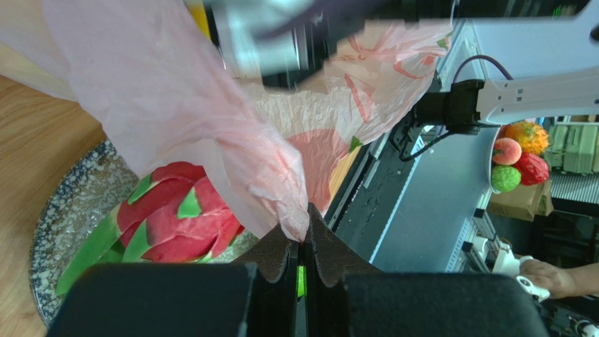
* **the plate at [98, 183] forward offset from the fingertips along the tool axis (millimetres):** 76
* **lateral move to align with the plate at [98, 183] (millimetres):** left by 177
